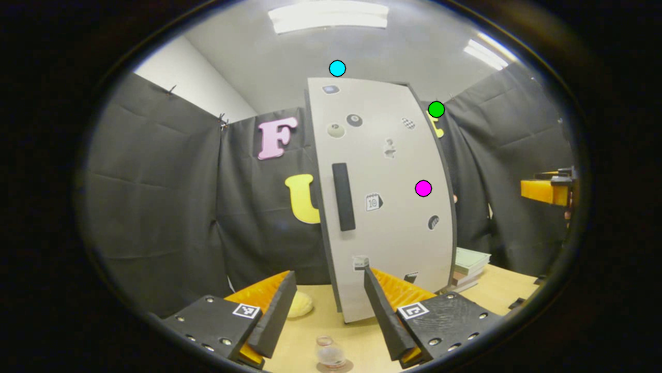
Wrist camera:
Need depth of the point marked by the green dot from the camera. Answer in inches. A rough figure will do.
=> 46
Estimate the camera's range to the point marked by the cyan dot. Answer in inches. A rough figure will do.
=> 66
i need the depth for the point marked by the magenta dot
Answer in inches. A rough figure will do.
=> 17
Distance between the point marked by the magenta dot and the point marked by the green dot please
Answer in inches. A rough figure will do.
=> 54
